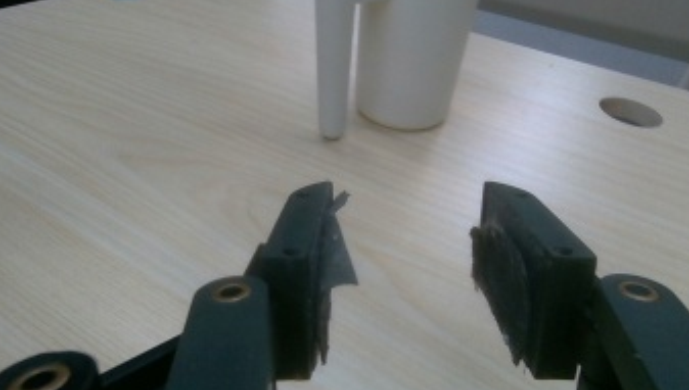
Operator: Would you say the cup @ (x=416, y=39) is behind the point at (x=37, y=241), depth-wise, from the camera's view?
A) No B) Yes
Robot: B
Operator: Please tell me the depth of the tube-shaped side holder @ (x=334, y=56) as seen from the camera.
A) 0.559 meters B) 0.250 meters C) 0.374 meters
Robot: B
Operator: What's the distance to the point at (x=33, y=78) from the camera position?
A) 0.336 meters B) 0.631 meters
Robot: A
